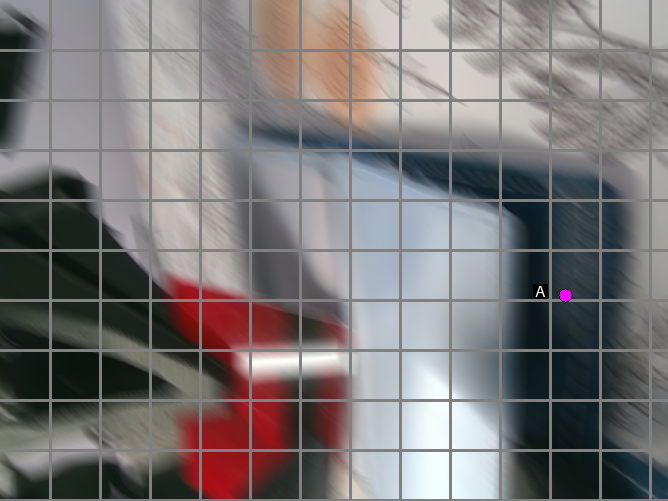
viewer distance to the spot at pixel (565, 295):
78 mm
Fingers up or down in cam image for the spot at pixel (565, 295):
up
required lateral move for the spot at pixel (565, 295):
right
